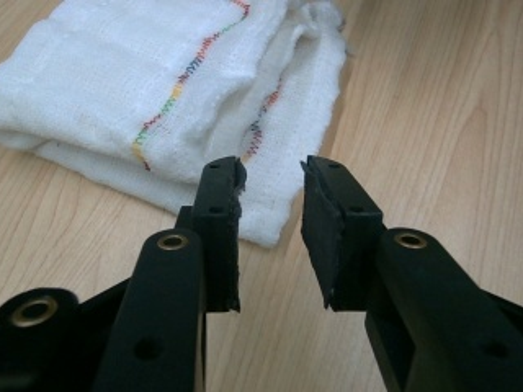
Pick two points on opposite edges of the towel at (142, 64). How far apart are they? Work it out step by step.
Actual span ~ 14.3 cm
Edges: (37, 23), (322, 134)
Span in pixels = sqrt((322 - 37)**2 + (134 - 23)**2) = 306 px
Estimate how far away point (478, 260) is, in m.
0.14
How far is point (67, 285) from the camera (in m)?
0.15
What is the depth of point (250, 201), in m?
0.15
